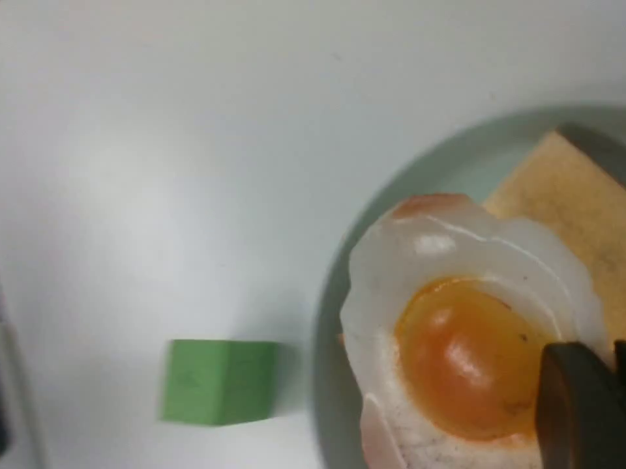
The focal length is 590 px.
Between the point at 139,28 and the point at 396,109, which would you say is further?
the point at 139,28

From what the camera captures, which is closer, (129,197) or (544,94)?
(544,94)

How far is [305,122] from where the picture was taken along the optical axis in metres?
0.29

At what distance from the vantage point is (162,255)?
1.057 ft

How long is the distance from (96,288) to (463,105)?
8.93 inches

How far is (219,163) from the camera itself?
31.3cm

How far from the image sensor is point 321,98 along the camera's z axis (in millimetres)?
286

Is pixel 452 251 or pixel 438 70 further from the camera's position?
pixel 438 70

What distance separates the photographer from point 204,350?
0.807 feet

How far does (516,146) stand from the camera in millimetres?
221

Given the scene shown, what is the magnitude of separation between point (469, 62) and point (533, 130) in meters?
0.05

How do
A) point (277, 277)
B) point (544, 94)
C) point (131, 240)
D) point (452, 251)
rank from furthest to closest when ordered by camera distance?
point (131, 240)
point (277, 277)
point (544, 94)
point (452, 251)

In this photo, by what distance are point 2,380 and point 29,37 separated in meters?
0.24

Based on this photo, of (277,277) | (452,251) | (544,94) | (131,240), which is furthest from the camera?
(131,240)

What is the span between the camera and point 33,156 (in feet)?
1.34

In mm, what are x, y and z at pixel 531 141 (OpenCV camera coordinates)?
(82, -35, 219)

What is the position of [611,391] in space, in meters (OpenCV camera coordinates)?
(0.044, 0.023, 0.084)

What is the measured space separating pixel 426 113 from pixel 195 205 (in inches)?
5.23

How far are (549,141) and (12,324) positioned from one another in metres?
0.34

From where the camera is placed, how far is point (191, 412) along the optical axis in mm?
241

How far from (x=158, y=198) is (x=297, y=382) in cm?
13.7

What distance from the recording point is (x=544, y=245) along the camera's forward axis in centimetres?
11.3

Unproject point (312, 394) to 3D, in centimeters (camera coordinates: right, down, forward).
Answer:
(0.0, 6.4, 23.4)
